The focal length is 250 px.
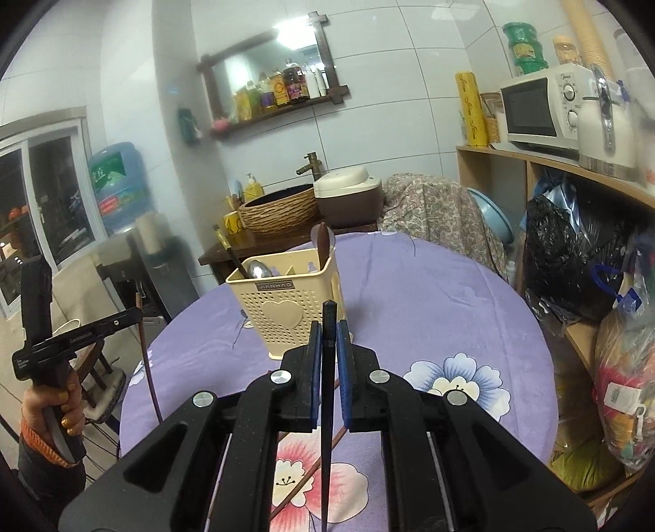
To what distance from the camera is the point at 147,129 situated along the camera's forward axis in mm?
825

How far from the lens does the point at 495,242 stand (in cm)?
84.6

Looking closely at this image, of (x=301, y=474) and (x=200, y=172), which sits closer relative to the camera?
(x=301, y=474)

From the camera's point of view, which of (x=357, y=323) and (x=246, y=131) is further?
(x=246, y=131)

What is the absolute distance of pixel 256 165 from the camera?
1.267 meters

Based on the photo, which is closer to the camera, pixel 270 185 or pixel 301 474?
pixel 301 474

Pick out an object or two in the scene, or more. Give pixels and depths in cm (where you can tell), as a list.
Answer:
- black chopstick (327, 323)
- utensil holder (286, 311): 31.5 cm

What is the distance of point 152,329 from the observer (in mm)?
999

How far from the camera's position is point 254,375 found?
353 mm

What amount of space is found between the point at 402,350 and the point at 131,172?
1.233m

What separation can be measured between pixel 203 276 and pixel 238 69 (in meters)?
1.152

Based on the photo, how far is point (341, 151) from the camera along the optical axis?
1.187 m

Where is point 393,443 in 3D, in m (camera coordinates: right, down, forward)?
(0.015, 0.042, 0.047)

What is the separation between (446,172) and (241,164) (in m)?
1.110

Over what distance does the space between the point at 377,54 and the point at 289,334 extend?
1316 mm

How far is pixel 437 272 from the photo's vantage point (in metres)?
0.473

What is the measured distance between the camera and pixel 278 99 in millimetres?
1018

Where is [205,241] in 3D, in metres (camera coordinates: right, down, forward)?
(-0.585, -0.109, 1.100)
